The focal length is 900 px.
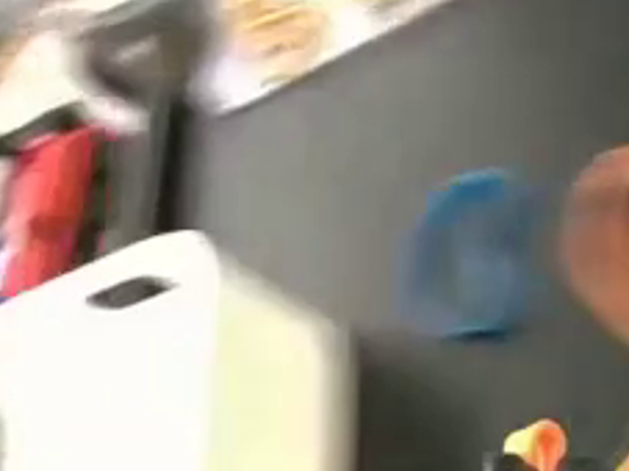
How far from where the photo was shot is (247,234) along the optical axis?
17.41 inches

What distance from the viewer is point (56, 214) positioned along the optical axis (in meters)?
1.659

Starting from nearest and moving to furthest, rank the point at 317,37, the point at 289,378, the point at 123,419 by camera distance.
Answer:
the point at 289,378
the point at 123,419
the point at 317,37

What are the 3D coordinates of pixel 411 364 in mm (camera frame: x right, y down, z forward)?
(37, 49, 339)

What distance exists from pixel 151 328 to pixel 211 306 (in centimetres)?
8.1

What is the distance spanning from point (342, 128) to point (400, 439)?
6.12 inches

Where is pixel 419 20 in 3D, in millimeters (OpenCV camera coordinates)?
(48, -95, 410)

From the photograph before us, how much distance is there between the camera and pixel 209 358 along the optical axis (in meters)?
0.303

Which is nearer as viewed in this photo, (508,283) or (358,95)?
(508,283)

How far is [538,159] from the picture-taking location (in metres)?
0.332

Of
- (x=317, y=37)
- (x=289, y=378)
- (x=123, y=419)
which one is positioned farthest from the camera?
(x=317, y=37)

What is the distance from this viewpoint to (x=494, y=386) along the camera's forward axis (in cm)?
30.8

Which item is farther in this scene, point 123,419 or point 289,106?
point 289,106

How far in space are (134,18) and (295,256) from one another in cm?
12.6

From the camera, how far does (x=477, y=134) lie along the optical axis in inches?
14.16

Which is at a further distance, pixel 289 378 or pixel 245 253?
pixel 245 253

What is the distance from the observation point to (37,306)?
387 mm

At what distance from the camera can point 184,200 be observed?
0.491 m

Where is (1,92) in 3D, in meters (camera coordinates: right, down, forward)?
(-0.922, -0.417, 2.956)

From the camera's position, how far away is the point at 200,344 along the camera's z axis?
0.996 feet

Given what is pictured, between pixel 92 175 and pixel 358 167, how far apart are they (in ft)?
4.596

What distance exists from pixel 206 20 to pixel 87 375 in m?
0.168

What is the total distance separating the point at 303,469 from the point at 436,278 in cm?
8.8
